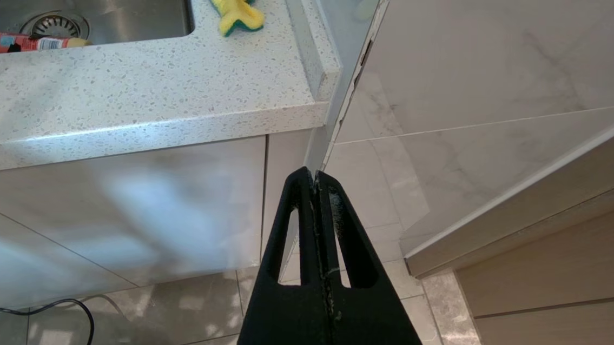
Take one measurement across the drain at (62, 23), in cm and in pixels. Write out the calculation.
Actual size ≈ 11.3 cm
Endpoints: (28, 21), (88, 26)
Apparent size = √((88 − 28)² + (26 − 21)²) = 60 px
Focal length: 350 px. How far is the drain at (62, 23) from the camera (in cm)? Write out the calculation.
Distance = focal length × actual size / apparent size = 350 × 11.3 / 60 = 65.9 cm
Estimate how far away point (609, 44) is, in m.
0.302
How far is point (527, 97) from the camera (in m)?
0.359
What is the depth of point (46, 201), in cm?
43.2
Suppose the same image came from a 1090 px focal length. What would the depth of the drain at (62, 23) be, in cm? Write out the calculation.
Distance = focal length × actual size / apparent size = 1090 × 11.3 / 60 = 205.3 cm
